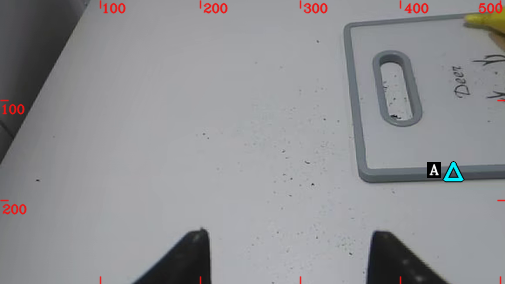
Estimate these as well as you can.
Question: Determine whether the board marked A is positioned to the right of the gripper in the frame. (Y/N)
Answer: Y

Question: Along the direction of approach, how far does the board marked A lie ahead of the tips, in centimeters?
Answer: approx. 24.5 cm

